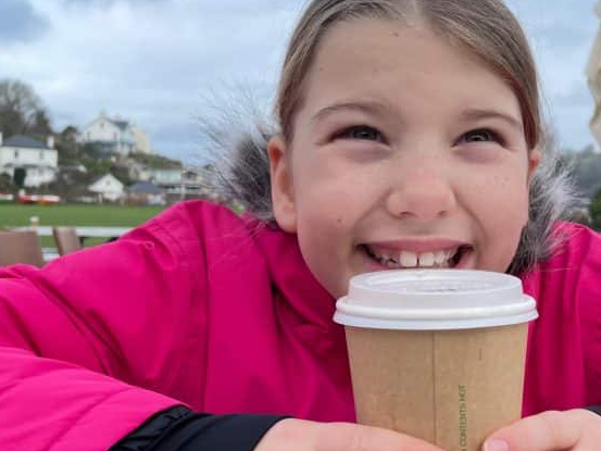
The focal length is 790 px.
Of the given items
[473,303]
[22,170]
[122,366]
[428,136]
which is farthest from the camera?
[22,170]

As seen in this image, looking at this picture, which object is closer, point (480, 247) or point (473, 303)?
point (473, 303)

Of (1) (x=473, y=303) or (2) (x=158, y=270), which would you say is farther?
(2) (x=158, y=270)

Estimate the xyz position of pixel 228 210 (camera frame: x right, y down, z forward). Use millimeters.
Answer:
(-155, -35, 1769)

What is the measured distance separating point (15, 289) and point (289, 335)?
493 mm

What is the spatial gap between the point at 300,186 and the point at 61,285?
0.45 m

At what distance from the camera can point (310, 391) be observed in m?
1.49

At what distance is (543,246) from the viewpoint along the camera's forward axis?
160 centimetres

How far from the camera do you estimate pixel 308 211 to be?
1.37 m

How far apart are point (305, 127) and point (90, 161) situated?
51.2 metres

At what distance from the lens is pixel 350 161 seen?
1327mm

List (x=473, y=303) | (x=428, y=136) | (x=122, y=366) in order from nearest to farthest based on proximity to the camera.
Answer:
1. (x=473, y=303)
2. (x=428, y=136)
3. (x=122, y=366)

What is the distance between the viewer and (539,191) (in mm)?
1710

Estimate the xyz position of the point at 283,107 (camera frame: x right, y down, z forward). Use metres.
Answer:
(-0.03, -0.24, 1.63)

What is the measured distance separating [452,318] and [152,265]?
0.90 meters

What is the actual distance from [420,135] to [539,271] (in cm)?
51

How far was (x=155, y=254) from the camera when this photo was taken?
157cm

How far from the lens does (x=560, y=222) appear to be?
1.74 meters

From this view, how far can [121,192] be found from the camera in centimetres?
5481

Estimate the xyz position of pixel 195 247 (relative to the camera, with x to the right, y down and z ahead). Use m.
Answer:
(-0.21, 0.04, 1.62)

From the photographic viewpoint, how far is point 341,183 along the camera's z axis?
51.5 inches

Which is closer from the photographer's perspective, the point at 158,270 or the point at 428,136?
the point at 428,136

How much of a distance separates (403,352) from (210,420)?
24cm
